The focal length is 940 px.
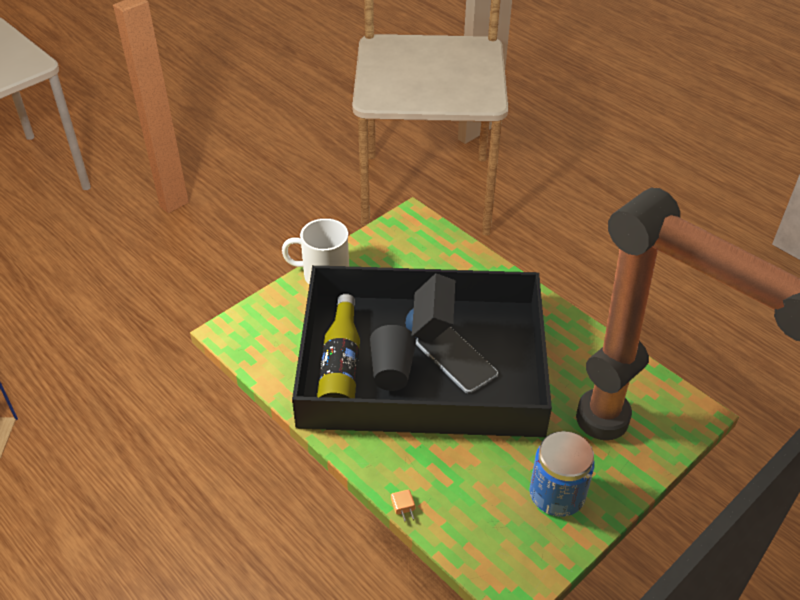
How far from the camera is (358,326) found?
64.87 inches

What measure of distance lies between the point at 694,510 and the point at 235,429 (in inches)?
45.62

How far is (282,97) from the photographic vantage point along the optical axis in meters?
3.467

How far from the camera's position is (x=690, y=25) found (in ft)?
12.629

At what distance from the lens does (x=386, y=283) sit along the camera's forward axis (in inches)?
65.68

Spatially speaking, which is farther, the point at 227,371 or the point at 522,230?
the point at 522,230

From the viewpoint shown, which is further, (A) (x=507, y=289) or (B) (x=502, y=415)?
(A) (x=507, y=289)

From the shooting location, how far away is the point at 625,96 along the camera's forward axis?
137.23 inches

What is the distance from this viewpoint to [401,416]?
4.799 ft

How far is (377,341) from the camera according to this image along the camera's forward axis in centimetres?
153.8

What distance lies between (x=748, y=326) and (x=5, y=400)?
2.060 metres

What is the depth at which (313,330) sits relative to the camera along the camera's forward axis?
5.382 ft

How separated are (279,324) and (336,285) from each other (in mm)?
123

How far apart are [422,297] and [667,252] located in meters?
0.468

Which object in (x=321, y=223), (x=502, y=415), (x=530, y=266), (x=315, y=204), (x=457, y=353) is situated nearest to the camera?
(x=502, y=415)

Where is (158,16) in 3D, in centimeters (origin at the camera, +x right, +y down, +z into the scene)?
(-100.0, -117.4, 387.3)

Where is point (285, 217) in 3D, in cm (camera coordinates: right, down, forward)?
(-36.7, -26.4, 299.6)
